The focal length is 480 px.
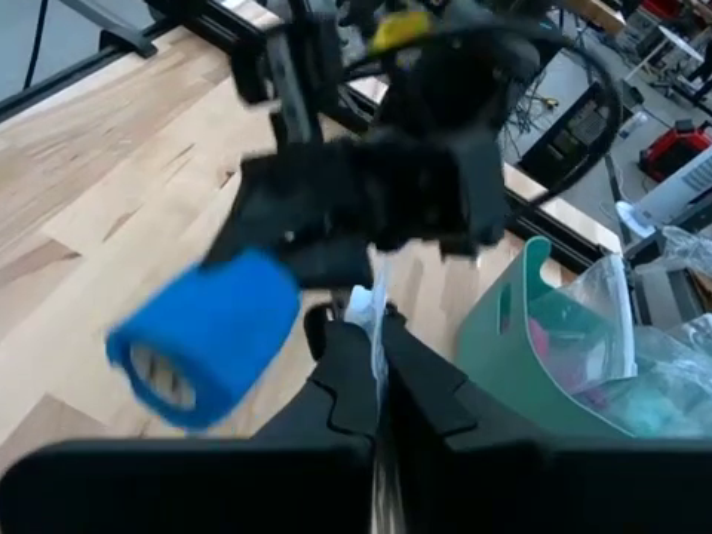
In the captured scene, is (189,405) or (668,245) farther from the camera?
(668,245)

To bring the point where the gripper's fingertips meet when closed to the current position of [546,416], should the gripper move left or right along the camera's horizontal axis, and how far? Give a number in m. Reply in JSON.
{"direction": "right", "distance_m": 0.139}

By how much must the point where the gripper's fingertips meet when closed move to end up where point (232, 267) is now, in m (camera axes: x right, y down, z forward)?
(-0.050, -0.017, 0.069)

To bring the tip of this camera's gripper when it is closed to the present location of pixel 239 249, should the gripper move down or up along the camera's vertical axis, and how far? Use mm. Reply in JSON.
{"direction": "up", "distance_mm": 24}

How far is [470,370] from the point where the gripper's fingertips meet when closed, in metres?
0.36

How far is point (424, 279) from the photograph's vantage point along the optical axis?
55.3 centimetres

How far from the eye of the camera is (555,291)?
0.47m

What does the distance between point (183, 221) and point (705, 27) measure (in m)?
5.54

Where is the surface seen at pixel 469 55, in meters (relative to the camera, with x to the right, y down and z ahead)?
(0.060, -0.112, 0.257)

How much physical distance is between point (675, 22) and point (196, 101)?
5.35 meters

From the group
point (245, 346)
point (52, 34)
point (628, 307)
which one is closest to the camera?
point (245, 346)

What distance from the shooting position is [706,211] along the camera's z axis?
1768mm

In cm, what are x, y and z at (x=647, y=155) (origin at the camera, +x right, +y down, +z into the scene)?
(200.3, -77.3, 342.2)

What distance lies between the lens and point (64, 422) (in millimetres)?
293

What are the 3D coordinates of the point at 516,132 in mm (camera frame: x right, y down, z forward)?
(965, -811, 2954)

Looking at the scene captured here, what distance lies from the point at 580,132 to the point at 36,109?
246.2cm

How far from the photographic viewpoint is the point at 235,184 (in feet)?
1.63

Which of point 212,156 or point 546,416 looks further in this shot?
point 212,156

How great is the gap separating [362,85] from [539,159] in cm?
206.0

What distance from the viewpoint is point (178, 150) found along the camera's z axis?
486mm

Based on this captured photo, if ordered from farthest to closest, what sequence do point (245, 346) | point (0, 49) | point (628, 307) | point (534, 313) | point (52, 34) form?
point (52, 34), point (0, 49), point (534, 313), point (628, 307), point (245, 346)

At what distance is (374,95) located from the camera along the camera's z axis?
0.73 metres

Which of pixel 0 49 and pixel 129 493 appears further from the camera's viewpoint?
pixel 0 49

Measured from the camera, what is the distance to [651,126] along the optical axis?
400.1 cm

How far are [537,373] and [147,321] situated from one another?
301 mm

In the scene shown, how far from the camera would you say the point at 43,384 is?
0.30 metres

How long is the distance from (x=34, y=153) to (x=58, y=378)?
21.5 cm
